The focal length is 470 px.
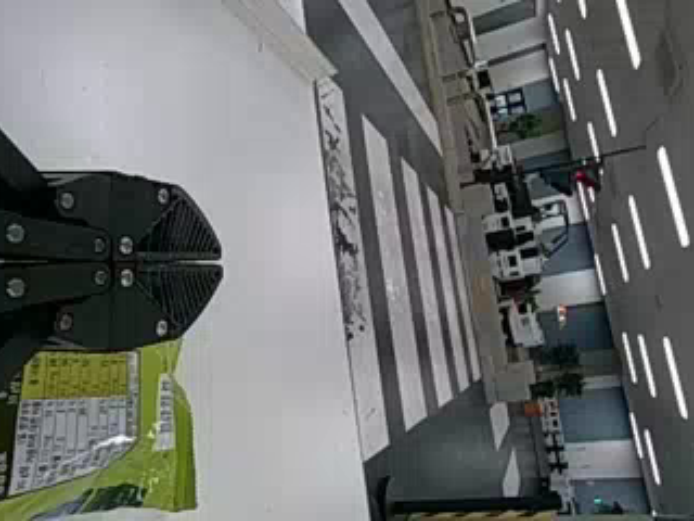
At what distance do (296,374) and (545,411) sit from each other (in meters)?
14.64

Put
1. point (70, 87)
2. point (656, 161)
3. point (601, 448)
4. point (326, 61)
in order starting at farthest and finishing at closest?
point (601, 448)
point (656, 161)
point (326, 61)
point (70, 87)

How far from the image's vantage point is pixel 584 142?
10.95m

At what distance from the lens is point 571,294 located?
13.49 meters

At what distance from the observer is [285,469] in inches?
17.57

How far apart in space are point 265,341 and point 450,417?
4076 millimetres

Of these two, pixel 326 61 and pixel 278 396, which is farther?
pixel 326 61

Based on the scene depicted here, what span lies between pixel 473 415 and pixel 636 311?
6073 millimetres

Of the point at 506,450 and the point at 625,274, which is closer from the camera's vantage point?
the point at 506,450

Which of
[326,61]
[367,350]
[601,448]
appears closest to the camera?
[326,61]

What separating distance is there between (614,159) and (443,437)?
273.62 inches

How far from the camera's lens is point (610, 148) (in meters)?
8.62

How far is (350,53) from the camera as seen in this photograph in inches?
136.59

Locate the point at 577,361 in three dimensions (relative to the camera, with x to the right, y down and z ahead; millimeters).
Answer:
(6615, 2890, 13162)

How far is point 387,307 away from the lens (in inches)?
123.97

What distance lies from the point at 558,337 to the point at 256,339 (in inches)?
576.00

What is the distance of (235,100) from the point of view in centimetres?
49.4

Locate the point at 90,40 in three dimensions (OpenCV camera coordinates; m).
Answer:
(-0.180, -0.155, 0.336)

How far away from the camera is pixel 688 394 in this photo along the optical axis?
656.9 cm

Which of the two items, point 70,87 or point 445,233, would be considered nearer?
point 70,87

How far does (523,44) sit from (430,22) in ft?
24.95

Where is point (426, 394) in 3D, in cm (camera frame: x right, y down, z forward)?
(61.9, 103.9, 364.5)

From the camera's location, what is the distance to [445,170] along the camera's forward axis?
258.75 inches
